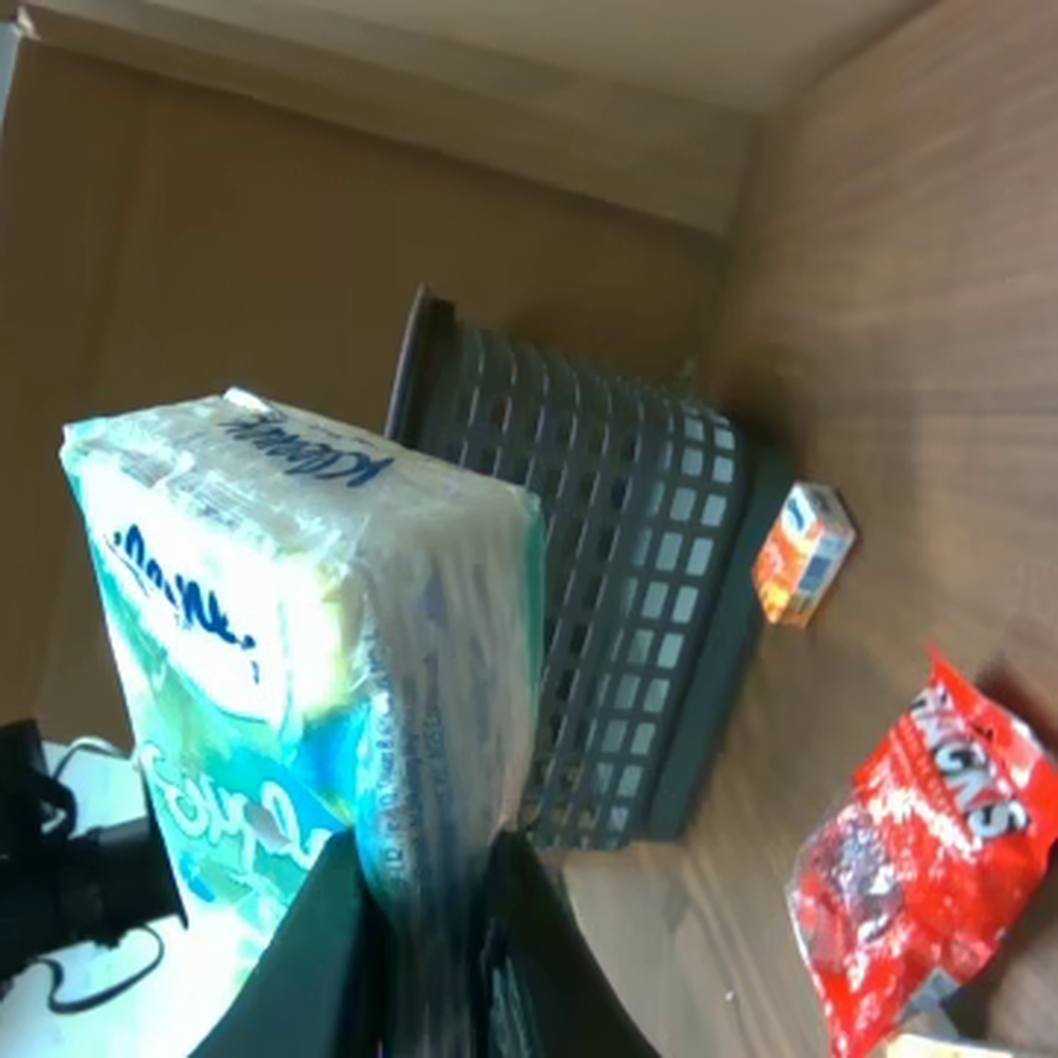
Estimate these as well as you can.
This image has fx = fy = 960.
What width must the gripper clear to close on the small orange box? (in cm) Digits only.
4.6
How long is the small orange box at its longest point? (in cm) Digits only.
8.7
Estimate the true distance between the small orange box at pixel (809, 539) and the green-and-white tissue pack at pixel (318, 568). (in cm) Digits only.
52.5
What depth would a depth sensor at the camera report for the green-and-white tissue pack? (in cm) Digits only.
8.1
